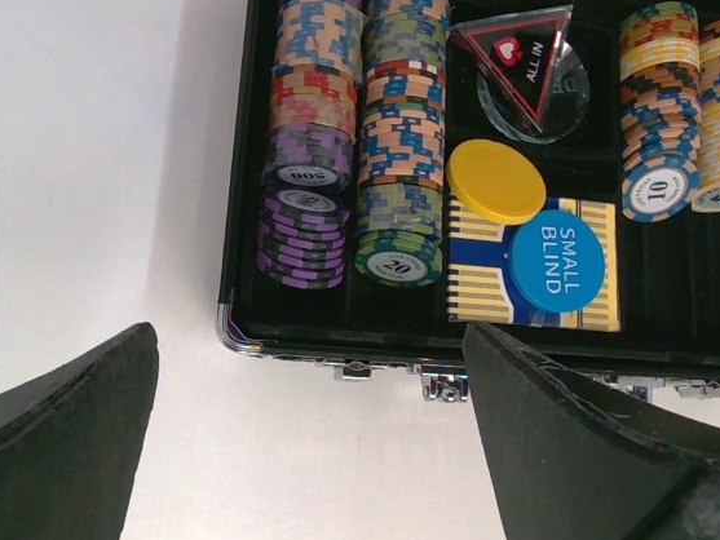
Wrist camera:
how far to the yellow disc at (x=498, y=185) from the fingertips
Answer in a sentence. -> The yellow disc at (x=498, y=185) is located 15.5 cm from the end effector's fingertips.
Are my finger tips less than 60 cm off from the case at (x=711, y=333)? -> yes
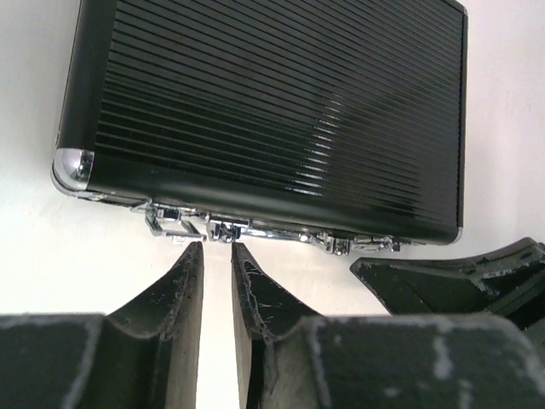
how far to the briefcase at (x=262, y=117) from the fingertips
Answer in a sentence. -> The briefcase at (x=262, y=117) is located 9.2 cm from the end effector's fingertips.
